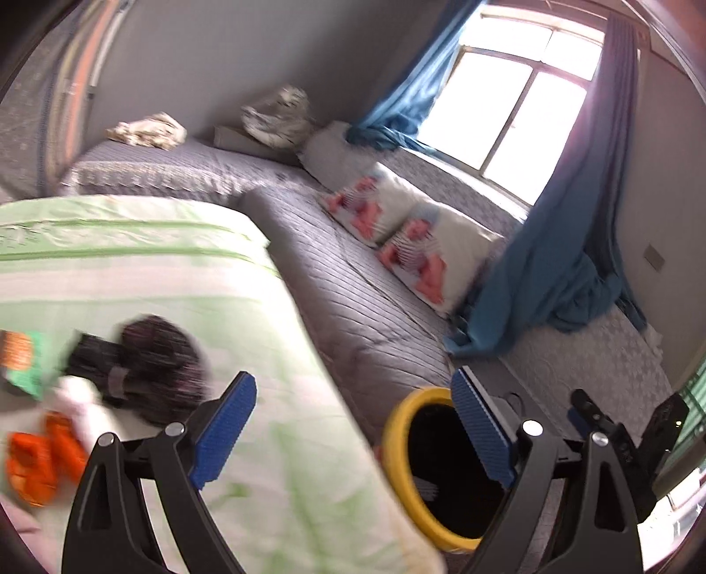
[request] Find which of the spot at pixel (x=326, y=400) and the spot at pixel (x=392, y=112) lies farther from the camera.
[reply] spot at pixel (x=392, y=112)
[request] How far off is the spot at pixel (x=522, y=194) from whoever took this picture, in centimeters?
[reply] 131.5
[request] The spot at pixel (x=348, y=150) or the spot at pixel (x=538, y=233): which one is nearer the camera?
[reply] spot at pixel (x=538, y=233)
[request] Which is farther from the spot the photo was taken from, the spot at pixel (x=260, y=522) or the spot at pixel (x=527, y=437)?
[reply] spot at pixel (x=260, y=522)
